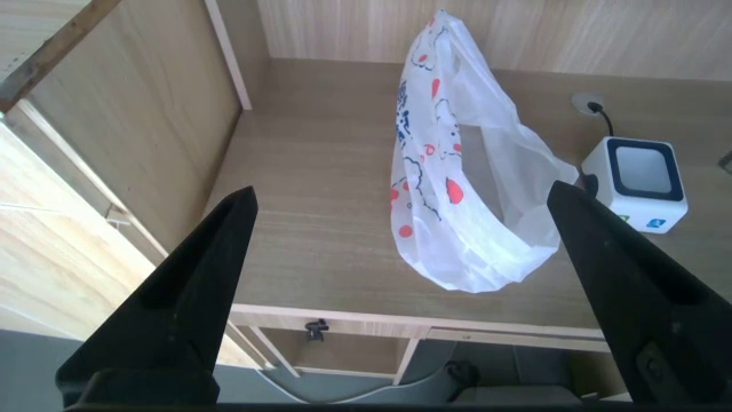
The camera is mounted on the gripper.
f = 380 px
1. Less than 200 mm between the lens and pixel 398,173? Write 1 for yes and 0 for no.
0
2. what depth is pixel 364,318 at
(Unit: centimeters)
About 44.1 cm.
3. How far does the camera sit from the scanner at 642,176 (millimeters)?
About 475 mm.
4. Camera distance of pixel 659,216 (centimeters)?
About 46.9 cm.
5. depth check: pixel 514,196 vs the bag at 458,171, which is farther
Pixel 514,196.
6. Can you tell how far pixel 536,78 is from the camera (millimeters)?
About 665 mm.
